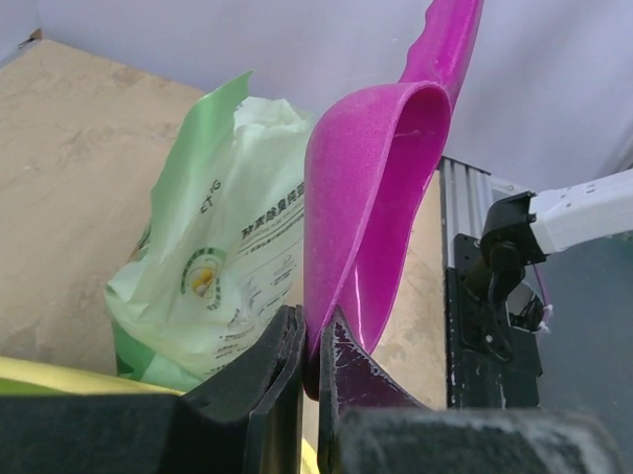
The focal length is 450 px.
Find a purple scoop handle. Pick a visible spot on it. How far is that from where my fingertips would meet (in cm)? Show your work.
Where the fingertips would meet: at (314, 316), depth ≈ 14.8 cm
Purple scoop handle: at (437, 58), depth ≈ 17.9 cm
Forward = object depth - fingertip depth = 17.9 - 14.8 = 3.1 cm
Right of the fingertips ≈ 4.8 cm
Down from the fingertips ≈ -9.8 cm
Distance = √(forward² + right² + down²) = √(3.1² + 4.8² + (-9.8)²) = 11.3 cm
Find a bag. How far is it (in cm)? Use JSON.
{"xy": [194, 295], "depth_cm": 30.1}
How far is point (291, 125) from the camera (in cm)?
35.4
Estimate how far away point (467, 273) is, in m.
0.619
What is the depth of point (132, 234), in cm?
53.2
